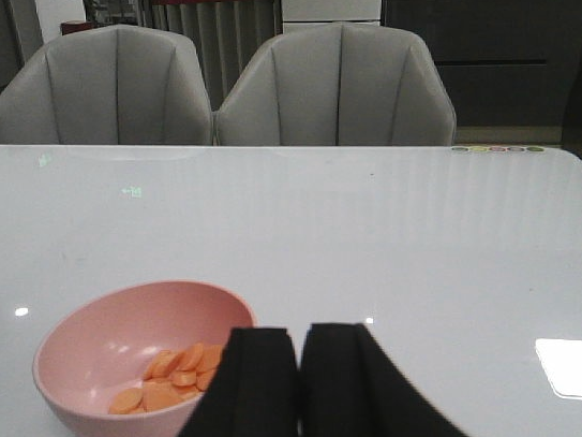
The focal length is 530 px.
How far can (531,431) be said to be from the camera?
0.331m

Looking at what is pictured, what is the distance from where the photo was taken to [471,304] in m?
0.458

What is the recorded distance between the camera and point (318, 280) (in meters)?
0.499

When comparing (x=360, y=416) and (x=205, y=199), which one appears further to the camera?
(x=205, y=199)

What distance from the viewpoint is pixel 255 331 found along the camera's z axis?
11.1 centimetres

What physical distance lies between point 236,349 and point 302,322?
34.0 centimetres

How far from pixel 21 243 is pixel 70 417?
0.363 metres

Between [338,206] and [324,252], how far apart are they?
12.2cm

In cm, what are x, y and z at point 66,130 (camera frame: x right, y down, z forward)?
(-50.4, -19.8, 119.3)

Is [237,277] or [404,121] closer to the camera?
[237,277]

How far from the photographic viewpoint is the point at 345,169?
0.784 m

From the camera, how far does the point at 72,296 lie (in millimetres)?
486

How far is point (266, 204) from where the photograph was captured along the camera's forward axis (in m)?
0.671

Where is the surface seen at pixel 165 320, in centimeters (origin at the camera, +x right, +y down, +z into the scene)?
(-9.3, 7.5, 38.9)

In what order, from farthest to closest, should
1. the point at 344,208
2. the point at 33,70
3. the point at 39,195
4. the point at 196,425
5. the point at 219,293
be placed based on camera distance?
the point at 33,70 → the point at 39,195 → the point at 344,208 → the point at 219,293 → the point at 196,425

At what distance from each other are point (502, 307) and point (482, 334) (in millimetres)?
46

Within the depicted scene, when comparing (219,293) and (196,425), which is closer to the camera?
(196,425)

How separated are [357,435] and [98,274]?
48.2 centimetres

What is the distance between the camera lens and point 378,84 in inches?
43.54

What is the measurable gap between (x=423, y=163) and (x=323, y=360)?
2.376 ft

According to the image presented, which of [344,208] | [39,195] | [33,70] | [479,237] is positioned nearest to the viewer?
[479,237]

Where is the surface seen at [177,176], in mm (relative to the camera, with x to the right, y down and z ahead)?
(-166, -61, 771)

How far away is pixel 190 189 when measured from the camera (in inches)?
28.55
